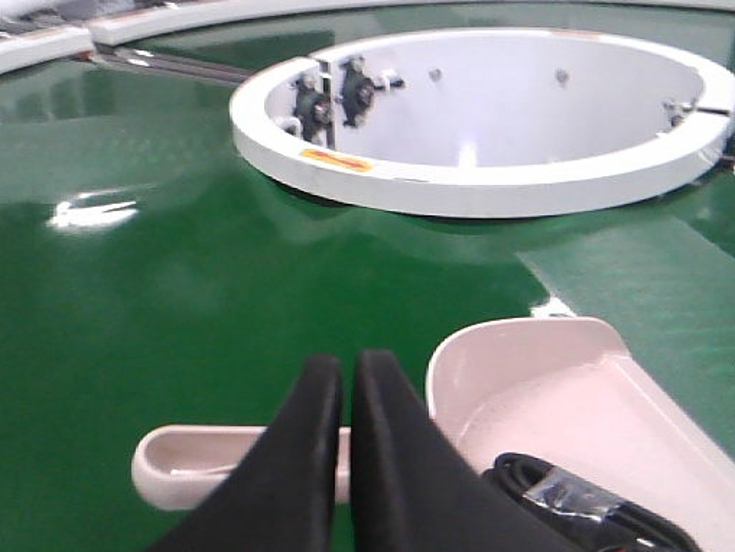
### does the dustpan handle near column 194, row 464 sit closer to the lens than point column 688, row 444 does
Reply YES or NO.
YES

